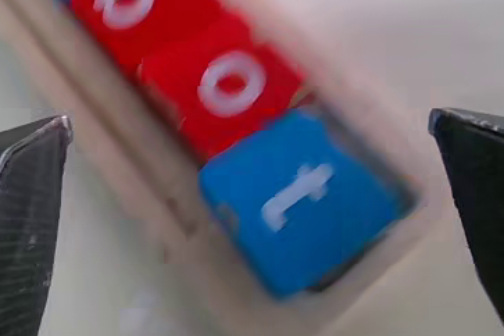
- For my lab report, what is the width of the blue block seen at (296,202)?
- roughly 2.9 cm
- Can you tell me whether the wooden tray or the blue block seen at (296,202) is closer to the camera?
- the blue block
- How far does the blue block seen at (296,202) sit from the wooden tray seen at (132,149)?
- roughly 4.2 cm
